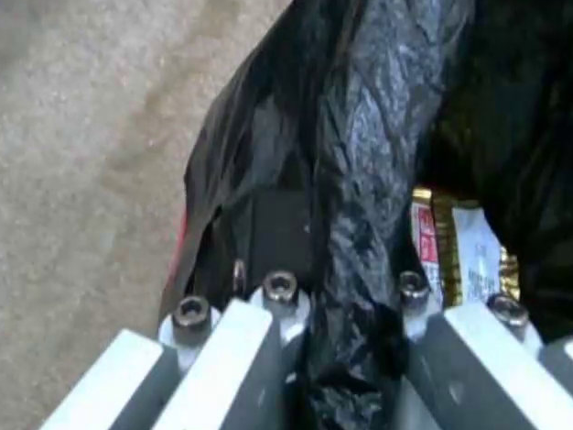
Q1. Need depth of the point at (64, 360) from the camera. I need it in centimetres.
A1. 35.2 centimetres

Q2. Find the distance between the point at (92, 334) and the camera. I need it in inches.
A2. 14.5 inches

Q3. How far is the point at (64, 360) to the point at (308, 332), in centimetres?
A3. 32.0 centimetres

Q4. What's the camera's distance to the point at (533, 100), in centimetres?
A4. 21.4 centimetres

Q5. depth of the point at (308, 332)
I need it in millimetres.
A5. 96 millimetres

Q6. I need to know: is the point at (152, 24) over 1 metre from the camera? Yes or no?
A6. no

